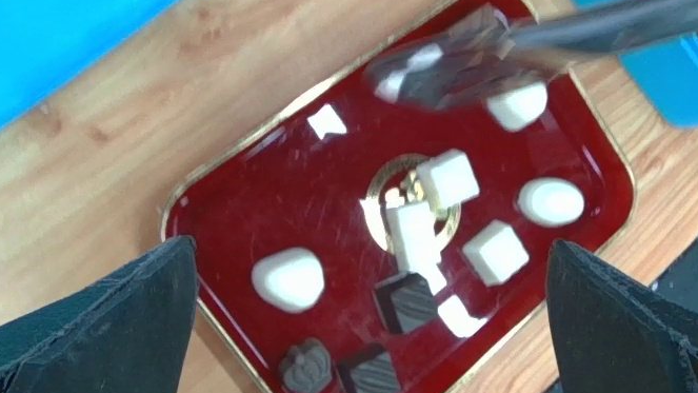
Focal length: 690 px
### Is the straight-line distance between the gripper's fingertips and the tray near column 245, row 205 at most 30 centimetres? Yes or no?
Yes

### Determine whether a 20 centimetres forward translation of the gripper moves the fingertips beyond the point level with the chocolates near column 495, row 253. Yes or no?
Yes

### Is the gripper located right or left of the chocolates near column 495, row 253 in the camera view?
left

